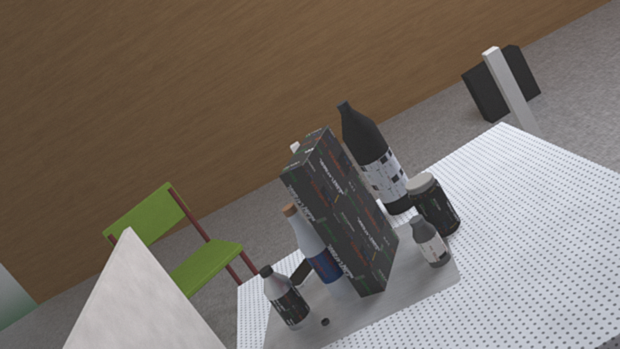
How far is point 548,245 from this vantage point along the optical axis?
3.446 ft

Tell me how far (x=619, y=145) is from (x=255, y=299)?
6.371ft

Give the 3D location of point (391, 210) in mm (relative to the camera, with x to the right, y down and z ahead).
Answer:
(204, 91, 1488)

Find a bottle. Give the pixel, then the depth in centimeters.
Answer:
(429, 242), 116.1 centimeters

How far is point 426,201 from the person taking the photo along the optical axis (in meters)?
1.231

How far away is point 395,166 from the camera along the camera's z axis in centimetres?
145.2

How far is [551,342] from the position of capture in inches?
33.77

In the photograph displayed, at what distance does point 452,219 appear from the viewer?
4.109 feet

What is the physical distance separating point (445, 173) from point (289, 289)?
539 mm

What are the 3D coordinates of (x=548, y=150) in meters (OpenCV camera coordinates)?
(0.537, -0.054, 1.338)

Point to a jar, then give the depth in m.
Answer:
(432,203), 1.232 m

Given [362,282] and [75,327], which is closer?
[75,327]

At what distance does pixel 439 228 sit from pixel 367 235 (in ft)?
0.505

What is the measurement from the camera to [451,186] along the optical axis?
4.767ft

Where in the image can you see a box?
(342, 210)

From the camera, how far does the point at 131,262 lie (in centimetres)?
146.6

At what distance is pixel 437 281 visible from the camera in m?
1.145

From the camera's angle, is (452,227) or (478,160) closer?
(452,227)

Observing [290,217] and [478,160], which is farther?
[478,160]

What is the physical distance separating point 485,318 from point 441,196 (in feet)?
1.057
